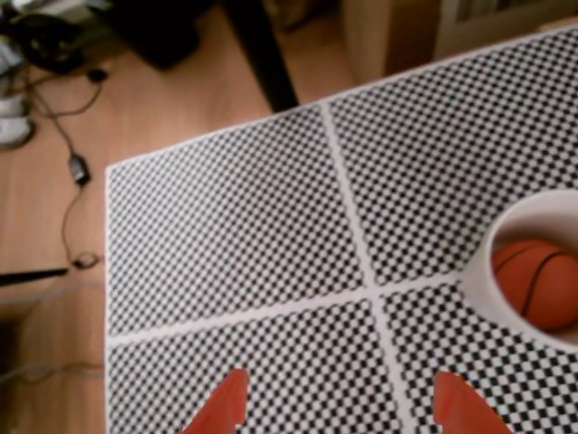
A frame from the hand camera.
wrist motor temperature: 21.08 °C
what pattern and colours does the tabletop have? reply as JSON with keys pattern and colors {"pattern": "checkered", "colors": ["black", "white"]}
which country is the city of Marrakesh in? Marrakesh is in Morocco.
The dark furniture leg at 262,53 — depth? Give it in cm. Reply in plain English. Estimated at 29.2 centimetres.
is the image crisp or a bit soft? a bit soft and blurry
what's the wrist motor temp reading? The wrist motor temperature is 21.08 °C.
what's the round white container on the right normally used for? holding things
